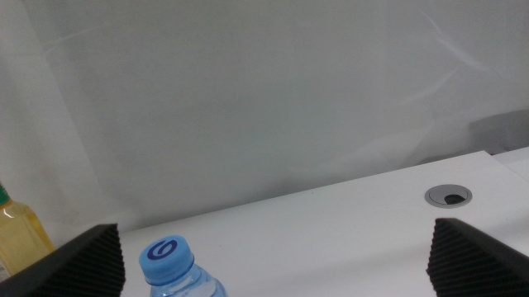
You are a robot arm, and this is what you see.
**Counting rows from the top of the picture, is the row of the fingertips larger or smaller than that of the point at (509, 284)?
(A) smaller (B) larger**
A

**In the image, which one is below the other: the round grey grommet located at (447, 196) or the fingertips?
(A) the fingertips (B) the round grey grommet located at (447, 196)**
A

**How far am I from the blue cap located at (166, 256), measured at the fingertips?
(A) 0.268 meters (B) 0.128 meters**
B

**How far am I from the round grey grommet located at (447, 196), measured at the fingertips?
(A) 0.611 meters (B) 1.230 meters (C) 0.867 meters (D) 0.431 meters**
D

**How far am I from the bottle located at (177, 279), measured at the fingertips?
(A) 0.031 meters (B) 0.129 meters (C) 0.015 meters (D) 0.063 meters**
B

